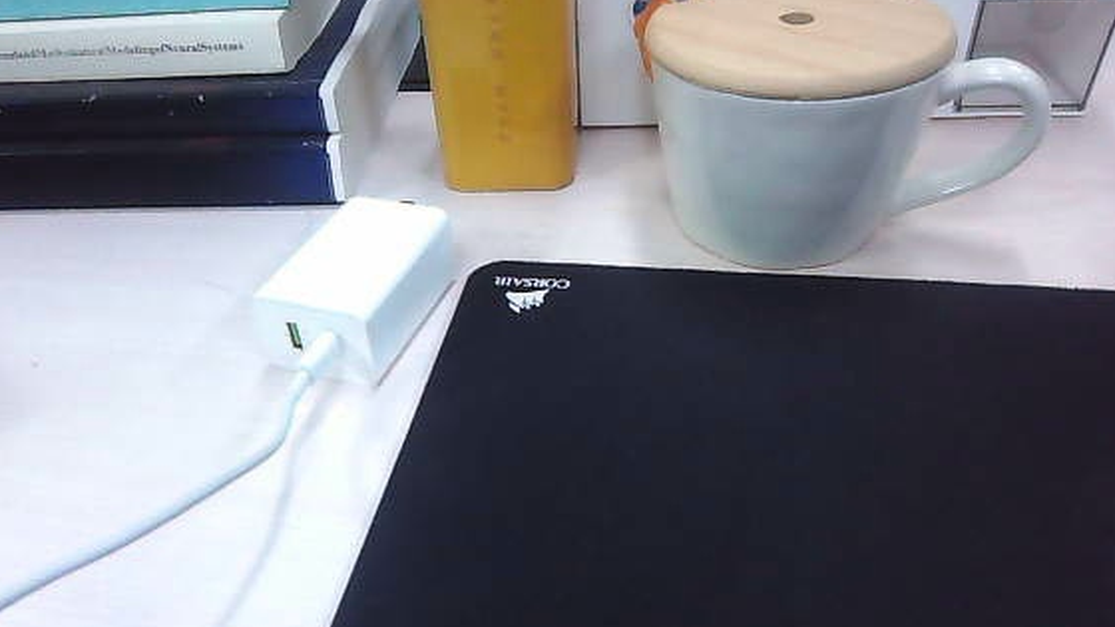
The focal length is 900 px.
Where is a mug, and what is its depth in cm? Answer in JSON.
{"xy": [781, 184], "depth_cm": 31.3}
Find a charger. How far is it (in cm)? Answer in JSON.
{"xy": [365, 279], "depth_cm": 31.0}
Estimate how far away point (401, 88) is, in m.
0.500
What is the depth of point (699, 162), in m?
0.327
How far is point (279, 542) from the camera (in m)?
0.256
